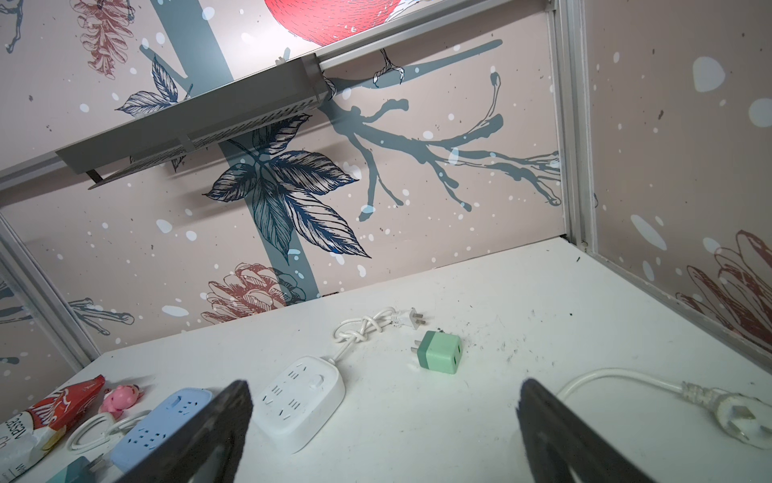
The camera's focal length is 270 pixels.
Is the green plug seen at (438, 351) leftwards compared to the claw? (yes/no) No
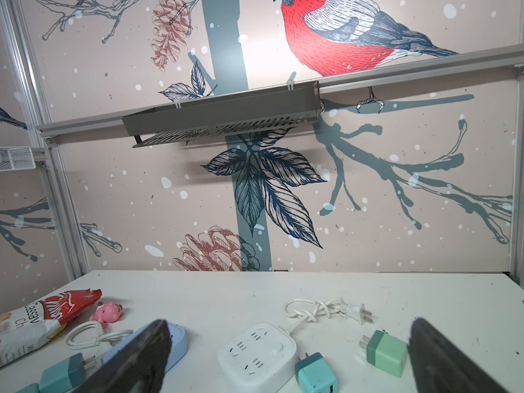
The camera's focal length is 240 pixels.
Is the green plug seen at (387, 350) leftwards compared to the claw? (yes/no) No
